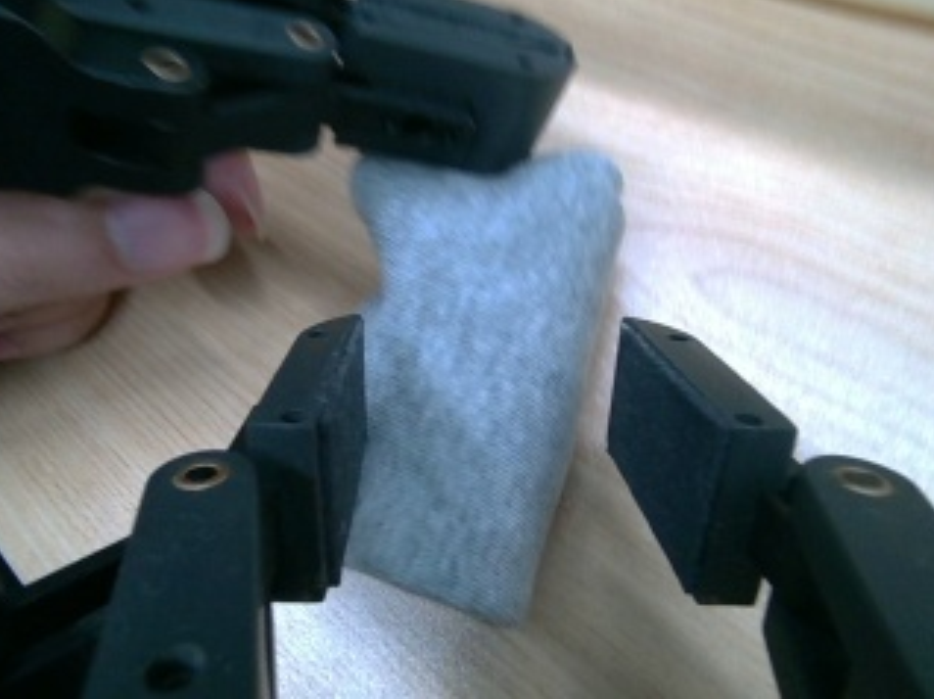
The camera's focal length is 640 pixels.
Compute the depth of the grey cloth in camera coordinates.
(1) 0.065 metres (2) 0.139 metres (3) 0.095 metres
Answer:
3
Check the length of the grey cloth.
(1) 0.189 metres (2) 0.323 metres (3) 0.111 metres (4) 0.065 metres
Answer:
4
Can I get the width of the grey cloth?
(1) 0.031 metres (2) 0.017 metres
Answer:
1
